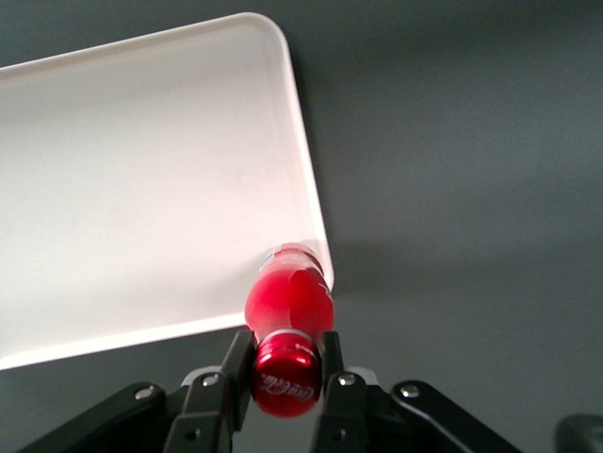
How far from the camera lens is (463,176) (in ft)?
1.053

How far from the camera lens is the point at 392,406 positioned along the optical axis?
10.3 centimetres

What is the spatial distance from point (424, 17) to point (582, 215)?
0.225 metres

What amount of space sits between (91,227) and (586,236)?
0.453m

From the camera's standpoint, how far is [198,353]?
1.135ft

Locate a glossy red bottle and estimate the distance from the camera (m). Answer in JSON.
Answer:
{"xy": [287, 299], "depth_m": 0.174}

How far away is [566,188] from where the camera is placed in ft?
1.053

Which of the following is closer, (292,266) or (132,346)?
(292,266)

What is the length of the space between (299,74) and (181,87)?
103 millimetres

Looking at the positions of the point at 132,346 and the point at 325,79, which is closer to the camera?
the point at 325,79

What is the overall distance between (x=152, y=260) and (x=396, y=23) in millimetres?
301

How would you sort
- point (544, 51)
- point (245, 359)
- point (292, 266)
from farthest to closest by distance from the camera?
point (544, 51) > point (292, 266) > point (245, 359)

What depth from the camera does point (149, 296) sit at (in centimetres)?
34.1

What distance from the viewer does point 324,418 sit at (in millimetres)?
84

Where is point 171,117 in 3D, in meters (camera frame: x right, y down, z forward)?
(-0.119, -0.096, 0.318)

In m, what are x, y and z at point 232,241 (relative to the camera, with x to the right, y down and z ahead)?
(-0.067, 0.013, 0.332)

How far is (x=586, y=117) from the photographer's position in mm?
313

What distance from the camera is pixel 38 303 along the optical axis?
0.344 m
